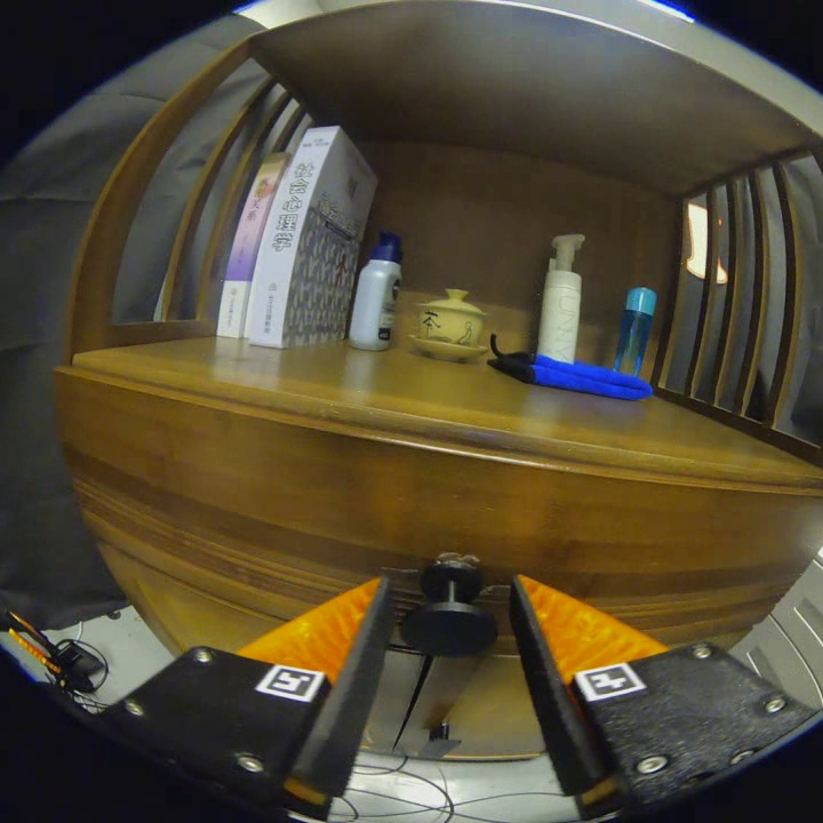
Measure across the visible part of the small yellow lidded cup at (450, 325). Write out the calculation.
Real span ≈ 6.6 cm
Edges: (417, 325), (484, 325)
Apparent span = 484 - 417 = 67 px
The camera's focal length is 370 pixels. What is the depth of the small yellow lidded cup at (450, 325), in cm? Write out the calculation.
Distance = focal length × real span / apparent span = 370 × 6.6 / 67 = 36.4 cm
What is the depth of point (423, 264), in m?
0.443
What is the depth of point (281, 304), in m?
0.265
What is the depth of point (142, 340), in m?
0.212
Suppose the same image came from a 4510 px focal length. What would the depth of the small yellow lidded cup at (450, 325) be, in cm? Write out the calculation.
Distance = focal length × real span / apparent span = 4510 × 6.6 / 67 = 444.3 cm
